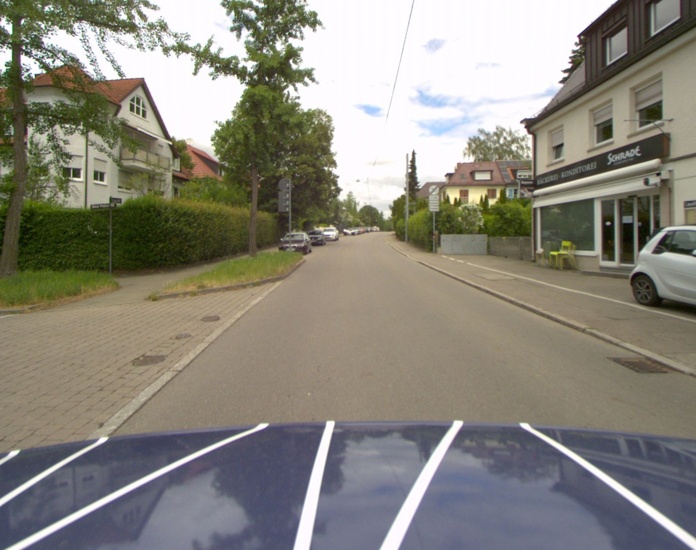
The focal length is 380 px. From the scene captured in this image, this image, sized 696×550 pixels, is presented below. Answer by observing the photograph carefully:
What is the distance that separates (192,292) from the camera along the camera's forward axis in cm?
925

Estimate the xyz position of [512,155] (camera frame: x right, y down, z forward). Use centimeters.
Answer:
(2741, -2020, 6303)

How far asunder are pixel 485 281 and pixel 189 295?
363 inches

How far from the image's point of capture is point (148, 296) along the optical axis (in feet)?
31.2

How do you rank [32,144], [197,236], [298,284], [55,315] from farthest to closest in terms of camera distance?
[32,144]
[197,236]
[298,284]
[55,315]

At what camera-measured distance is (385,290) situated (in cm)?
1104

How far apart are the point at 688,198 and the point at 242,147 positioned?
12873 mm

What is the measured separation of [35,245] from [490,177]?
54.2m

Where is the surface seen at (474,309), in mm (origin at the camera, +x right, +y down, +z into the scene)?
(2778, 725, 8715)

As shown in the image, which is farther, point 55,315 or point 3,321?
point 55,315

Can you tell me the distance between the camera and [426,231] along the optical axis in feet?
80.2

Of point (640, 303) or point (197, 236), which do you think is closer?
point (640, 303)

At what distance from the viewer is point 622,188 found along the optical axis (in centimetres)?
1157

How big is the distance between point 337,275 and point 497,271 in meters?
6.90

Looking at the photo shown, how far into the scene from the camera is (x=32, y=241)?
40.5 ft

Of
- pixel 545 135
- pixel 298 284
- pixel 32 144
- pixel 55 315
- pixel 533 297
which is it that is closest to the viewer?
pixel 55 315

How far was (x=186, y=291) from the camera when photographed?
29.9 feet

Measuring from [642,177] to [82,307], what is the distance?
1485cm

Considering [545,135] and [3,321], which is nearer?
[3,321]

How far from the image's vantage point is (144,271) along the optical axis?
13.6 meters

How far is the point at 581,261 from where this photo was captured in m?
13.9

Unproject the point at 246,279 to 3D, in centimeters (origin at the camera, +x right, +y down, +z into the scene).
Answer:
(-297, 10, 1087)

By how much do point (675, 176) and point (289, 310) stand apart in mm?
10502
